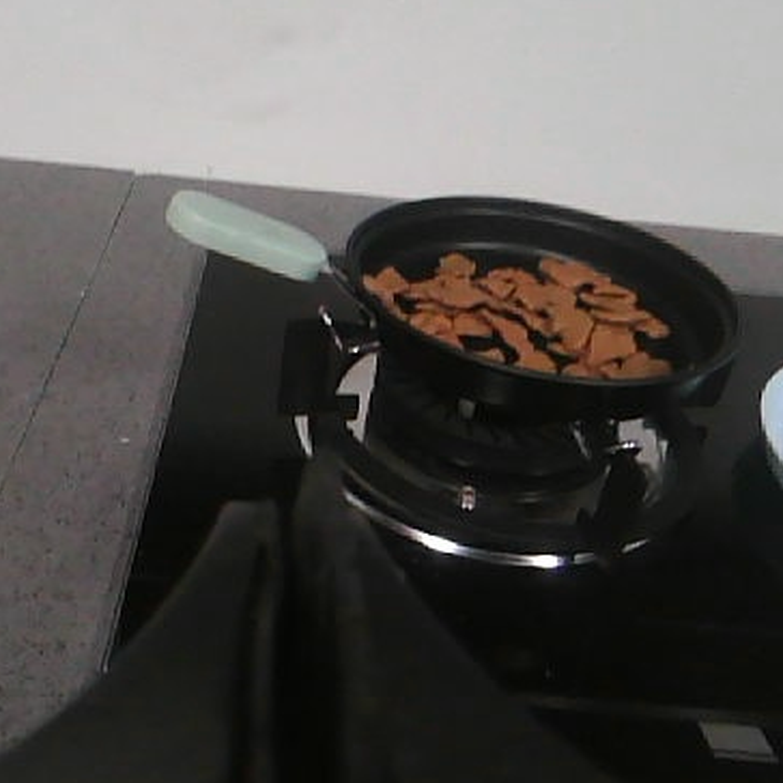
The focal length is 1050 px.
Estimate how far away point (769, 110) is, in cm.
68.2
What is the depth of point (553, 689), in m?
0.367
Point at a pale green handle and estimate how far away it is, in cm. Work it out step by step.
Location: (218, 224)
Endpoints: (168, 206), (328, 264)
Size in pixels = √((328 − 168)² + (264 − 206)²) = 170 px
Real size ≈ 6.5 cm
Depth = focal length × real size / size in pixels = 1050 × 6.5 / 170 = 40.1 cm
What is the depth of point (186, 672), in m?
0.081
